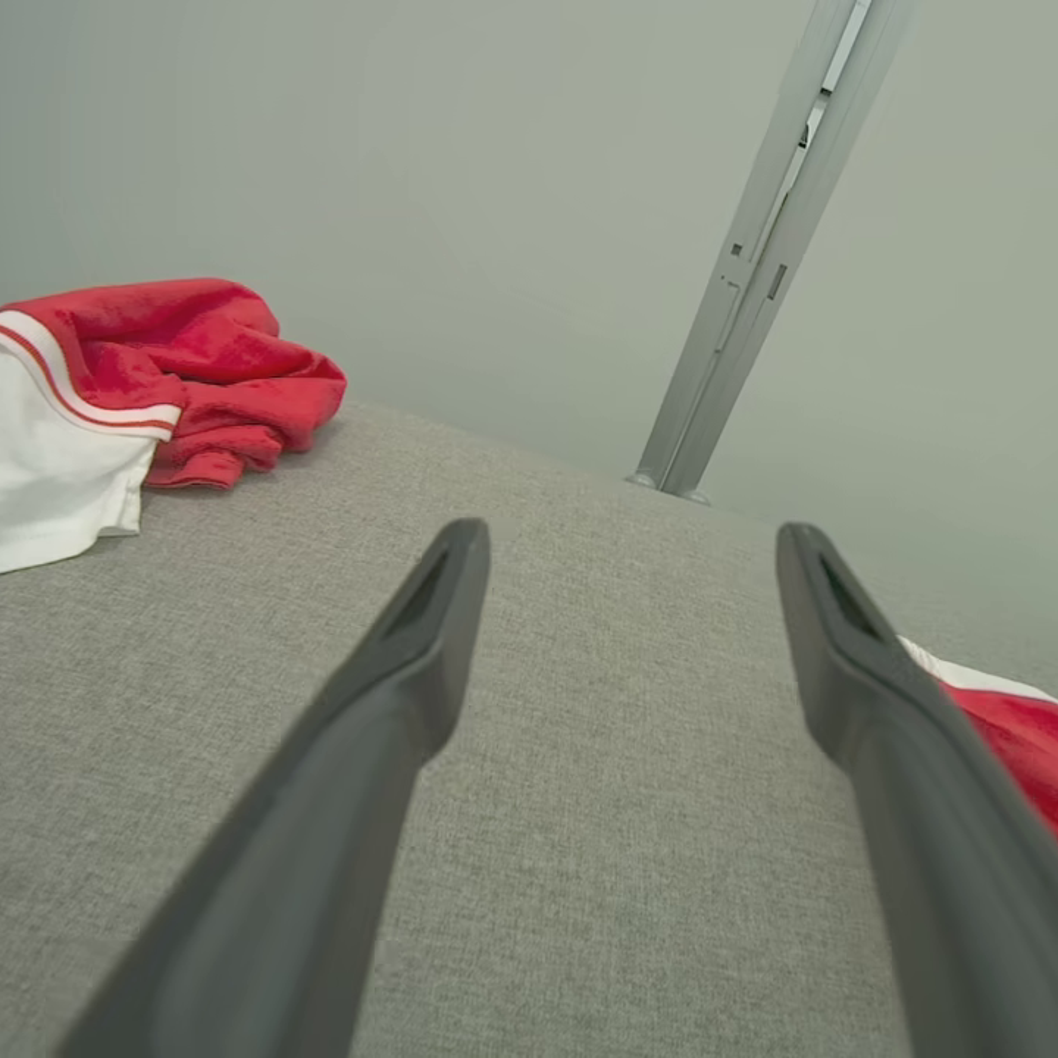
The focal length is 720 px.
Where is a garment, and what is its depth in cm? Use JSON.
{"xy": [116, 387], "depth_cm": 30.4}
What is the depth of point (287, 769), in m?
0.07
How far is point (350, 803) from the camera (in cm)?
6.5
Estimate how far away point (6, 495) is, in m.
0.25
